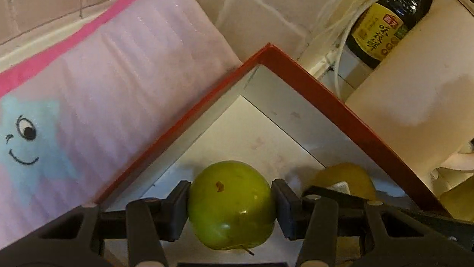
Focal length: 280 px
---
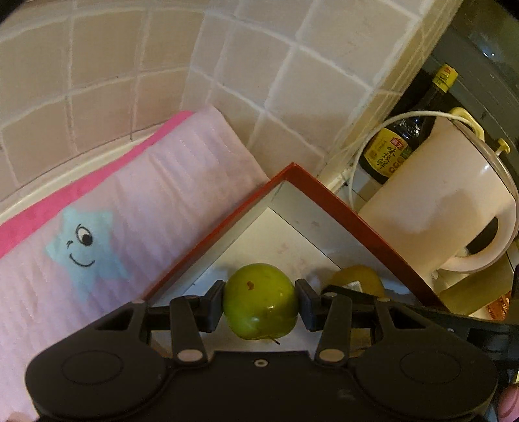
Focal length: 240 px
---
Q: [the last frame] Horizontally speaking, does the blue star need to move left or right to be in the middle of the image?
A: right
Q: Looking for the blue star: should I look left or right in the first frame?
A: left
